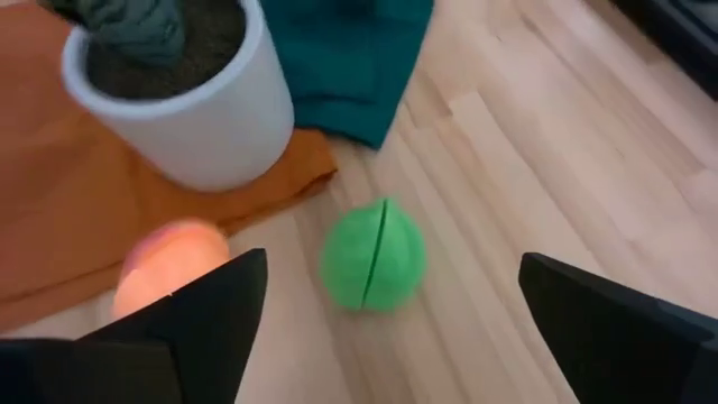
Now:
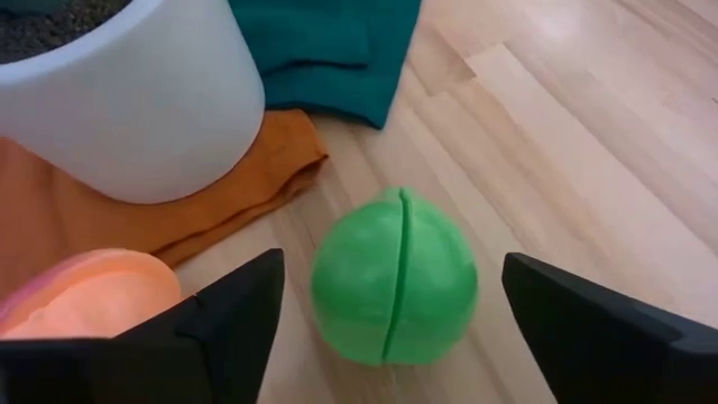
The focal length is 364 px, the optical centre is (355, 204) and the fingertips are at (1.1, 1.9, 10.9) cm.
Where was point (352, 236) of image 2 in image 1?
[350, 227]
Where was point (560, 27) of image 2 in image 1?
[521, 79]
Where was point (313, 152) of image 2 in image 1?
[326, 165]
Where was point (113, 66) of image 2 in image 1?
[208, 109]
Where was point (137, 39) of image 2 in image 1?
[225, 95]
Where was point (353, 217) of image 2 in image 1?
[352, 215]
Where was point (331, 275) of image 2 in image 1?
[332, 253]
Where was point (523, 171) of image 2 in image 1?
[476, 190]
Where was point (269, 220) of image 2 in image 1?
[291, 212]
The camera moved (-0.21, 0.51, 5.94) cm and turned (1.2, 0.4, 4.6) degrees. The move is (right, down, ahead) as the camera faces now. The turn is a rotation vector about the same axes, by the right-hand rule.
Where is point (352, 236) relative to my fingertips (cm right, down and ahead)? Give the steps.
Match in image 1: (350, 227)
Lens distortion: small
With the camera's turn undone = (350, 227) rotated by (-1.2, -0.4, -4.6) degrees = (350, 235)
Disparity in x = 350 - 352 = -2 px, too small to triangulate
Depth ~ 9.8 cm
Right of the camera = (x - centre x) * depth / focal length = (352 - 355) * 9.8 / 364 = -0.1 cm
Down from the camera = (y - centre y) * depth / focal length = (236 - 204) * 9.8 / 364 = 0.9 cm
From the fingertips = (right, down, depth) - fingertips = (-0.1, 0.9, 9.8) - (1.1, 1.9, 10.9) = (-1.2, -1.0, -1.1) cm
Would the fingertips close on that exact spot? maybe
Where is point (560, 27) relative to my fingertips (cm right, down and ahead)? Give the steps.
Match in image 1: (521, 79)
Lens distortion: small
With the camera's turn undone = (521, 79) rotated by (-1.2, -0.4, -4.6) degrees = (507, 75)
Disparity in x = 507 - 560 = -53 px
Pixels from centre = 507 - 355 = 152 px
Depth = (focal length * move right - pixels from centre * move ahead) / disparity = (364 * (-0.21) - 152 * 5.94) / (-53) = (-76.44 - 902.88) / (-53) = -979.32 / (-53) = 18.5 cm
Right of the camera = (x - centre x) * depth / focal length = (560 - 355) * 18.5 / 364 = 10.4 cm
Down from the camera = (y - centre y) * depth / focal length = (27 - 204) * 18.5 / 364 = -9.0 cm
From the fingertips = (right, down, depth) - fingertips = (10.4, -9.0, 18.5) - (1.1, 1.9, 10.9) = (9.3, -10.9, 7.6) cm
Would the fingertips close on that exact spot? no
